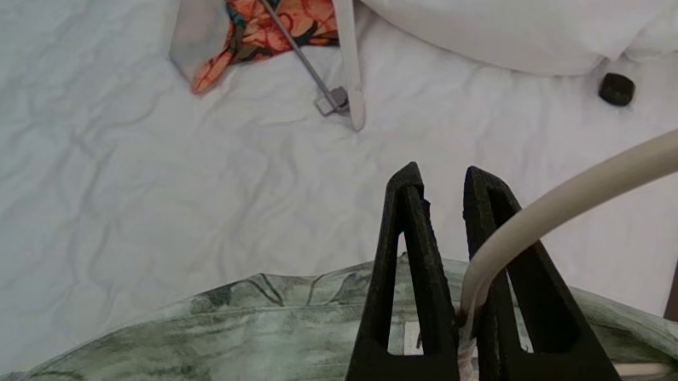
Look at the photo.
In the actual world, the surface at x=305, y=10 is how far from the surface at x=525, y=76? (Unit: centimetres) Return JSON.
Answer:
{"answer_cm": 37.1}
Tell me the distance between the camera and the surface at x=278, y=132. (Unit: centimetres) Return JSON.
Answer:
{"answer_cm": 81.7}
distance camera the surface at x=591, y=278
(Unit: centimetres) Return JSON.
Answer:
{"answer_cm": 72.9}
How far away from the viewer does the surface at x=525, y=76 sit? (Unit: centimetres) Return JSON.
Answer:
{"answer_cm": 88.5}
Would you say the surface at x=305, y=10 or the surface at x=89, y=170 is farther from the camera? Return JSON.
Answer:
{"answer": "surface at x=305, y=10"}
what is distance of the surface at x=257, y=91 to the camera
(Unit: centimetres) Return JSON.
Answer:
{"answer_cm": 84.8}
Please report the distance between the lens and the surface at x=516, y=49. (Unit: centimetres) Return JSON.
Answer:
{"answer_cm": 83.4}
